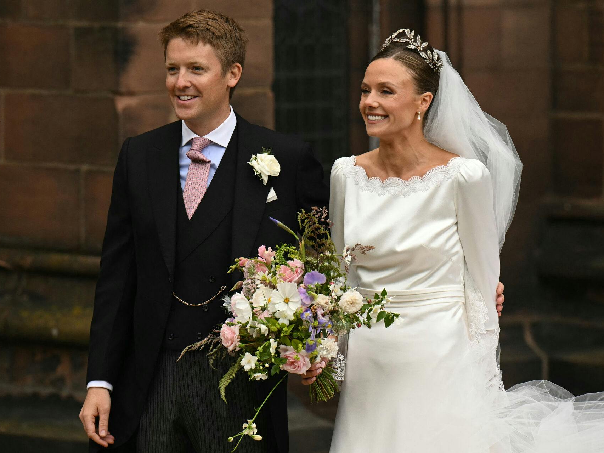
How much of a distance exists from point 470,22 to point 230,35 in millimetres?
6080

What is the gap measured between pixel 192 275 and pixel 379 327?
2.36 ft

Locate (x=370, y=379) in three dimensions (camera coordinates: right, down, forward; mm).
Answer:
(247, 549, 6454)

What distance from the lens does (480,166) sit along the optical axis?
252 inches

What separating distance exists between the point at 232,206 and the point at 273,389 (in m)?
0.70

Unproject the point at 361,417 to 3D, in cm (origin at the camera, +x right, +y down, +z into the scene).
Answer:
(21, 69, 649)

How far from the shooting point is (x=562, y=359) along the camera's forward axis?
12.5 m

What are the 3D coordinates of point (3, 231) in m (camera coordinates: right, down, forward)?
(-1.88, 0.03, 11.27)

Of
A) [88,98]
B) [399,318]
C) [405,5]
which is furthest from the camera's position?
[405,5]

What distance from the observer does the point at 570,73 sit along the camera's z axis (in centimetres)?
1280

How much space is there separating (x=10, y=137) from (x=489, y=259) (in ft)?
17.5

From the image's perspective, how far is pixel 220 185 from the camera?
20.8 ft

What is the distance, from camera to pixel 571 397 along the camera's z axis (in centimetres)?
704

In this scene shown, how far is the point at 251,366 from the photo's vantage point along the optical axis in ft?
17.9

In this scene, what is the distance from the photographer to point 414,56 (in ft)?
21.3

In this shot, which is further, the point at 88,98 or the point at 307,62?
the point at 307,62

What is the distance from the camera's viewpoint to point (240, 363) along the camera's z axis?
5644 millimetres

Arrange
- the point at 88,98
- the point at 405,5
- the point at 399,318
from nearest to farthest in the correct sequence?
the point at 399,318 < the point at 88,98 < the point at 405,5

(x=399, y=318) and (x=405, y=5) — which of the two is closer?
(x=399, y=318)

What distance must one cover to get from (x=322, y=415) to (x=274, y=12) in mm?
3151

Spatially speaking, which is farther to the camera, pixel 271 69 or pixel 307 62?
pixel 307 62

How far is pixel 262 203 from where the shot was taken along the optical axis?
635 cm

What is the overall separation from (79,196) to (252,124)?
433 centimetres
